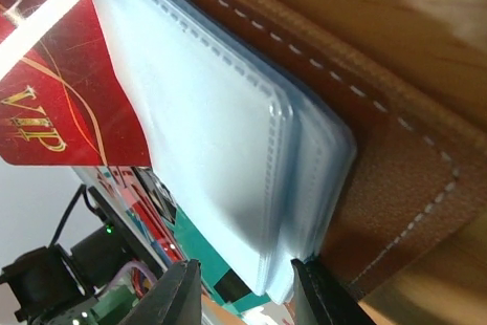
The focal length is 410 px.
Lining up the fingers on the red VIP card near (19, 23) means moving them 5.4 cm left and 5.4 cm up.
The axial distance from the jaws to the red VIP card near (19, 23) is 2.5 cm.
